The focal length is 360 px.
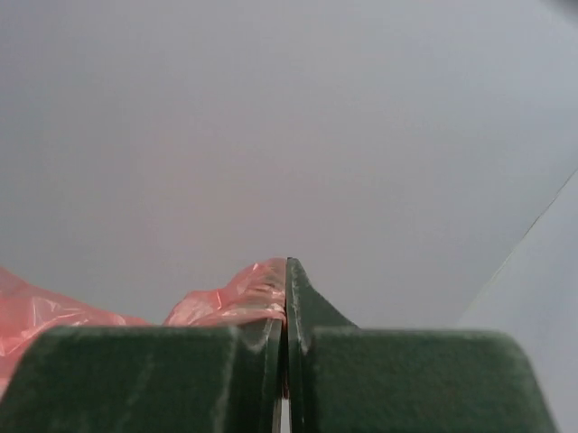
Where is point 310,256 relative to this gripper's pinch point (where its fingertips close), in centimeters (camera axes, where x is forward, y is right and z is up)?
(35.3, 3.1, -3.2)

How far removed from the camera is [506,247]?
51.0cm

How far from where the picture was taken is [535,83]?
1.507 ft

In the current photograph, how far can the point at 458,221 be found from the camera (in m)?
0.503

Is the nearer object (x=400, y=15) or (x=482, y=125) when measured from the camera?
(x=400, y=15)

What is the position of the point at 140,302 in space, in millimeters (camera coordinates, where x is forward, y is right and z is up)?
(498, -210, -116)

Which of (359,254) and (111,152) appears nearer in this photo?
(111,152)

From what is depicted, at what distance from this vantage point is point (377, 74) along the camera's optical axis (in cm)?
45.1

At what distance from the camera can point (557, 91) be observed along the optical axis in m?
0.463

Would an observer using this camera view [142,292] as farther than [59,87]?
Yes

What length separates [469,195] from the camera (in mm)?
494

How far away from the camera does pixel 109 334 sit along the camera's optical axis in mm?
34

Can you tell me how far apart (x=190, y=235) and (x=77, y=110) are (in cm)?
20.8

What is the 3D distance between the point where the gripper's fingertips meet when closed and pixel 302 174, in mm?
337

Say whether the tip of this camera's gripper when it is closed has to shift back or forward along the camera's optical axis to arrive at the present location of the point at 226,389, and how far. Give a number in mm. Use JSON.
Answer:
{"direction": "back", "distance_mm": 117}

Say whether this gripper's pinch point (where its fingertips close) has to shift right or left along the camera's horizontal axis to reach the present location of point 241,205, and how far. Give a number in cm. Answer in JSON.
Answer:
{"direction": "left", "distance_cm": 6.3}

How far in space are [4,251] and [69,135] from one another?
0.179 m

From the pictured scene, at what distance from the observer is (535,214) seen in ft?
1.644

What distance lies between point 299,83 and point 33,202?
374mm

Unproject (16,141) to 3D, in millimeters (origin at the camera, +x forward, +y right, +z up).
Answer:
(433, -337, 98)

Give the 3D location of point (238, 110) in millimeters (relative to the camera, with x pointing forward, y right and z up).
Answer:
(453, -64, 141)

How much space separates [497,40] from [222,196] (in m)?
0.405

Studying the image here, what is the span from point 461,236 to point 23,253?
603mm

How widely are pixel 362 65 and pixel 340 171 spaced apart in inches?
5.39

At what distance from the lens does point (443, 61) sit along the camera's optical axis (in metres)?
0.450
